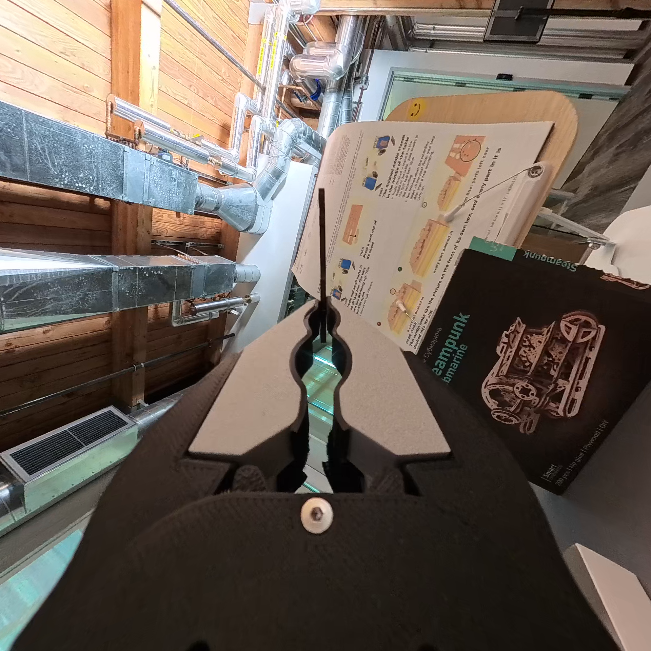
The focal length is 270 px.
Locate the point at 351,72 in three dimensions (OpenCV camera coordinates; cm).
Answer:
(28.7, -284.5, 306.5)

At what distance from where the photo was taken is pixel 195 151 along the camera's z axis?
1.967m

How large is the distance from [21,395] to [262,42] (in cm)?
363.5

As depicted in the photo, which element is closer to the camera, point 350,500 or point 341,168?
point 350,500

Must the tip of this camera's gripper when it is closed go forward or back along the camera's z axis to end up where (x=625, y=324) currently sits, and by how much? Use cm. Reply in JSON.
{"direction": "forward", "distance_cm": 6.7}

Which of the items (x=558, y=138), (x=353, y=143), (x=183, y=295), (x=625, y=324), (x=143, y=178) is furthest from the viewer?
(x=183, y=295)

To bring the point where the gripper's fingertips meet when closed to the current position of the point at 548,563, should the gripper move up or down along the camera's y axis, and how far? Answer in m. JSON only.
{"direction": "down", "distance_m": 0.056}

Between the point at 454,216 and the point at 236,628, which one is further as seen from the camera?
the point at 454,216

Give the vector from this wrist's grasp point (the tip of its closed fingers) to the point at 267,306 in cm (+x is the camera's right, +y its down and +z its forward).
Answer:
(-69.7, -22.1, 314.2)

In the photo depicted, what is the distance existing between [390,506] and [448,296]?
0.804 feet

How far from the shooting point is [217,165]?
2216mm

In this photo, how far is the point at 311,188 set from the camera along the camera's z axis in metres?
2.812

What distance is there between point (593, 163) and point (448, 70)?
73.91 inches

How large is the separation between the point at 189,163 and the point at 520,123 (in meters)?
3.104

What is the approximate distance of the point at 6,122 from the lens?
120.7 centimetres

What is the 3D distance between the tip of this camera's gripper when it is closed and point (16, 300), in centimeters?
197.4

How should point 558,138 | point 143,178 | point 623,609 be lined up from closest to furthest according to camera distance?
1. point 623,609
2. point 558,138
3. point 143,178

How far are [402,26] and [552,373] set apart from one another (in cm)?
481.3

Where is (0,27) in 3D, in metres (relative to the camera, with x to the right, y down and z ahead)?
(-1.737, -1.595, 1.461)

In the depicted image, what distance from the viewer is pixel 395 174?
0.377 meters

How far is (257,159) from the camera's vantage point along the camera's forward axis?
255.6 centimetres

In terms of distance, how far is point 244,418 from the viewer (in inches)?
2.87

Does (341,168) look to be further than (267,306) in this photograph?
No

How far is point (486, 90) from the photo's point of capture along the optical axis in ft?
10.291

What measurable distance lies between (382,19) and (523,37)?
8.892 feet

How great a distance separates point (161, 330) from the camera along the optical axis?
3129 mm

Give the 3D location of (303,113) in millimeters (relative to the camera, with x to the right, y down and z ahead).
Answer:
(-298, -2935, 3785)
